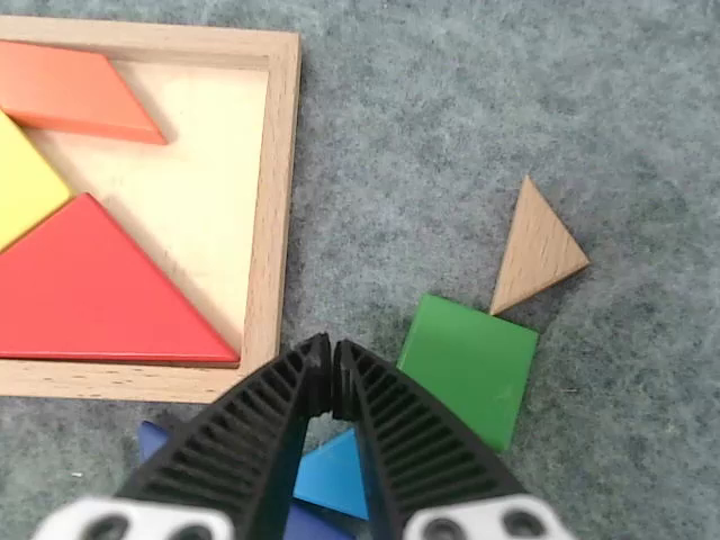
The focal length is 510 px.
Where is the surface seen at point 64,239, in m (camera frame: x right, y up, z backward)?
(-0.085, 0.008, -0.151)

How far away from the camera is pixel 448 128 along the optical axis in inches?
7.00

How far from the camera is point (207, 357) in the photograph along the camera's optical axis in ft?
0.476

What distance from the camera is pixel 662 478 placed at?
15.0 cm

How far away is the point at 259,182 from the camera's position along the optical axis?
0.533 ft

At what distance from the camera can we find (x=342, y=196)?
171 millimetres

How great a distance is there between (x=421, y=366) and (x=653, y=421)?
73mm

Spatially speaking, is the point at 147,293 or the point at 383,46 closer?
the point at 147,293

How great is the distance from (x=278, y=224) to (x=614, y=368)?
0.369ft

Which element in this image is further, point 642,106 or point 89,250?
point 642,106

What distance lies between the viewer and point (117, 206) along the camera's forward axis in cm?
16.3

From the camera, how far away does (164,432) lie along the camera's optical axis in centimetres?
14.5

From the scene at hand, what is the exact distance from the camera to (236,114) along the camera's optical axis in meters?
0.174

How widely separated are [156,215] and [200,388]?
5.8cm

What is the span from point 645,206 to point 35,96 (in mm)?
201

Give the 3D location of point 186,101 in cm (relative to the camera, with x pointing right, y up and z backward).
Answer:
(-5.7, 5.5, -17.4)

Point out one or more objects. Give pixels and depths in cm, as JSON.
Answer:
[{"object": "yellow triangle", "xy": [23, 186], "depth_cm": 15.4}, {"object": "red triangle", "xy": [102, 297], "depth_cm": 14.8}, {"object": "tray", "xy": [284, 169], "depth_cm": 16.4}, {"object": "orange parallelogram", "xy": [73, 95], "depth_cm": 16.3}, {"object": "tan triangle", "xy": [537, 249], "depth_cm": 16.1}, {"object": "green square", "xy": [467, 365], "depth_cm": 14.6}]
